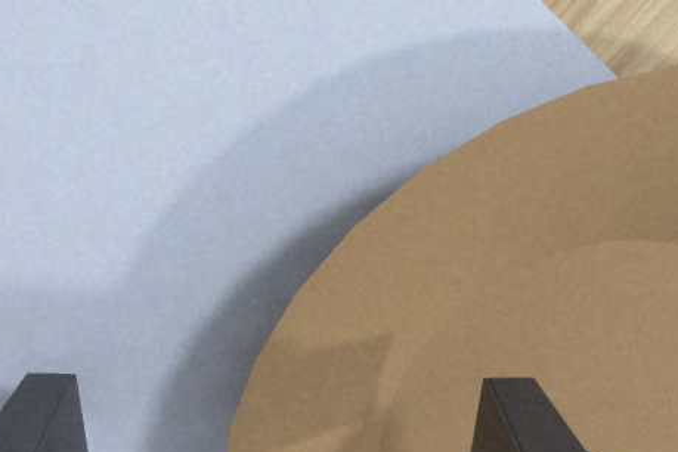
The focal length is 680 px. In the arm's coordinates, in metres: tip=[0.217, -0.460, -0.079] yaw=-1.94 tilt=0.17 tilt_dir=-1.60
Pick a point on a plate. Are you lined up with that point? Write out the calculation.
Plate: pixel (508, 285)
Spot straight below the gripper: (277, 420)
Offset right in the picture ≈ 0.055 m
Offset up in the picture ≈ 0.022 m
Picture right, in the arm's axes = (cos(yaw), sin(yaw)) = (cos(-1.94), sin(-1.94)) = (-0.361, -0.933)
Picture up, in the arm's axes = (-sin(yaw), cos(yaw)) = (0.933, -0.361)
Move = offset right × picture right + offset up × picture up = 0.055 × (-0.361, -0.933) + 0.022 × (0.933, -0.361) = (0.001, -0.059) m
Target = tip + move = (0.217, -0.460) + (0.001, -0.059) = (0.218, -0.519) m
Length of the move = √(0.001² + (-0.059)²) = 0.059 m
Lined up (within 0.02 m)? 0.059 ≥ 0.02, so no
